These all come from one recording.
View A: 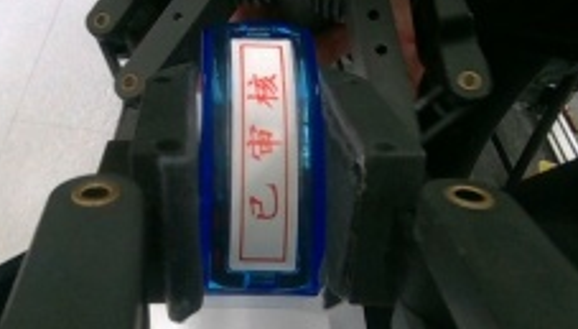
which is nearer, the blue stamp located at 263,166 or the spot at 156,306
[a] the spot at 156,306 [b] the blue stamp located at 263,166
b
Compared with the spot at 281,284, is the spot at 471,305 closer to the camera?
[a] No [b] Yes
b
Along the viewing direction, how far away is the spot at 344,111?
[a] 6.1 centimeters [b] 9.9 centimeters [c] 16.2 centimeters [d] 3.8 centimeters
b
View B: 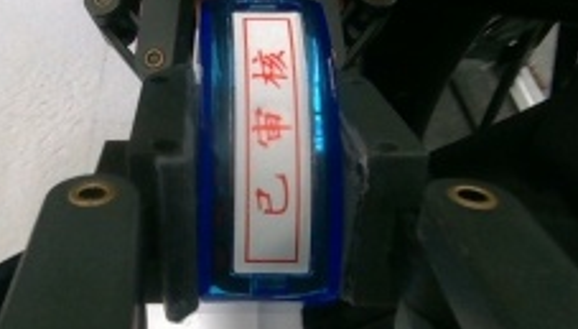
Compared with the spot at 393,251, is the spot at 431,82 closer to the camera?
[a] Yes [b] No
b
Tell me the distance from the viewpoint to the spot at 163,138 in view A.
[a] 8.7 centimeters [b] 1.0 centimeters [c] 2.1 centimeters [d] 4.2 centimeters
a
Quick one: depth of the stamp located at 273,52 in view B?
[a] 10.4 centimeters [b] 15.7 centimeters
a
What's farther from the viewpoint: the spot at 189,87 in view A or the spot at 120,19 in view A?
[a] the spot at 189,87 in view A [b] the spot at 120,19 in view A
b
